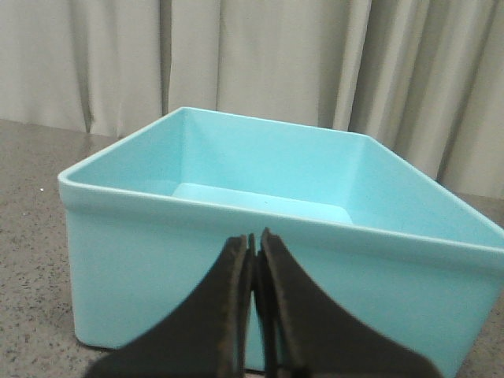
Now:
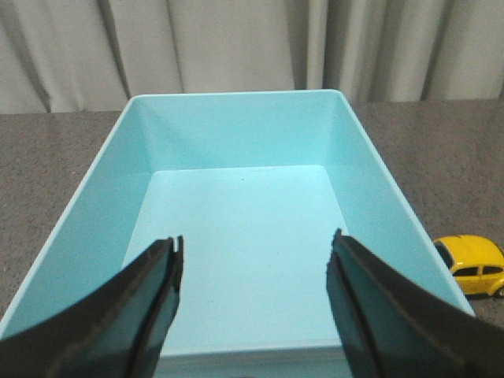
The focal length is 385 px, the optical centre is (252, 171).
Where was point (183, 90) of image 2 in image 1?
hidden
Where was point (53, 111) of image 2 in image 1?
[92, 132]
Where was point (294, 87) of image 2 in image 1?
hidden
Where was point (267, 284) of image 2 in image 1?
hidden
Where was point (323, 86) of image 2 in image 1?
hidden
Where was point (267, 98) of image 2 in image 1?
[302, 130]
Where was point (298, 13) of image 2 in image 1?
[332, 88]
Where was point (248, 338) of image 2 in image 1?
hidden
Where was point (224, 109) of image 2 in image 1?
[260, 133]
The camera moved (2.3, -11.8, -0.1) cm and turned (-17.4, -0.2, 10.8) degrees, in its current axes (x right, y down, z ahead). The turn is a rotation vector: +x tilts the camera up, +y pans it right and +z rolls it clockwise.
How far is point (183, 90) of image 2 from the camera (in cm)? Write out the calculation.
Same point in image 1: hidden, so can't triangulate
Depth ≈ 65.4 cm
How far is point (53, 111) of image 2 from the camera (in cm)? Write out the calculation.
Same point in image 1: (92, 132)
Lens distortion: small
Corrected for the turn = (92, 132) rotated by (17.4, 0.2, -10.8) degrees = (66, 41)
Shift in y = 41 - 111 = -70 px
Pixels from centre = 41 - 171 = -130 px
Depth = (focal length * move down - pixels from centre * move ahead) / shift = (385 * (-11.8) - (-130) * (-0.1)) / (-70) = (-4543 - 13) / (-70) = -4556 / (-70) = 65.1 cm
